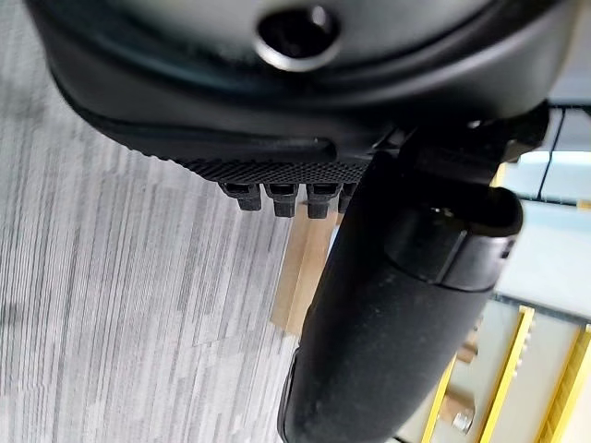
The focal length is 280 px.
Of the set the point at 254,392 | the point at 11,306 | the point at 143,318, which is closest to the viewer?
the point at 11,306

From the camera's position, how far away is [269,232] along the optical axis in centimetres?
102.8

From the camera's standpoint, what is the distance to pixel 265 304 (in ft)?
3.802

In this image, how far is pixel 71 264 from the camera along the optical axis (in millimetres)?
558

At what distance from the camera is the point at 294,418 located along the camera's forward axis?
0.267 ft

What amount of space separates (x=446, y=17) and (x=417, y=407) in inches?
3.34

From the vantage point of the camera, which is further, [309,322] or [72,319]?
[72,319]

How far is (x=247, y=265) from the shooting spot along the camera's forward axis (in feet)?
3.243

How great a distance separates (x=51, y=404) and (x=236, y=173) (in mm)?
852

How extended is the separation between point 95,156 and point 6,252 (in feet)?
0.724

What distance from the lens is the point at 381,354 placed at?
66 millimetres

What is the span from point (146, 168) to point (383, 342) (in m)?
0.685

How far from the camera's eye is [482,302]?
2.38 inches

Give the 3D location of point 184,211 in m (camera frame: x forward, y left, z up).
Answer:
(0.721, 0.327, 0.054)

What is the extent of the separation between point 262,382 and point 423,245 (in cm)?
150.9

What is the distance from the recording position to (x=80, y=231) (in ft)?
1.813

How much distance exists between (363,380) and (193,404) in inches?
45.60

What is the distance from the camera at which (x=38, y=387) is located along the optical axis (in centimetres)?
57.7

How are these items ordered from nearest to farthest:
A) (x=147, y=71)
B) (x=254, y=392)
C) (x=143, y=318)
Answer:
(x=147, y=71), (x=143, y=318), (x=254, y=392)

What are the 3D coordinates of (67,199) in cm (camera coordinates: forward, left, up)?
(51.9, 45.5, 6.1)

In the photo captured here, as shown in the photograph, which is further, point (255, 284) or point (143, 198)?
point (255, 284)

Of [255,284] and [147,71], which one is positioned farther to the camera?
[255,284]

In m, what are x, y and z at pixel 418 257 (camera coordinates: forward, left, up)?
(0.056, -0.022, -0.005)
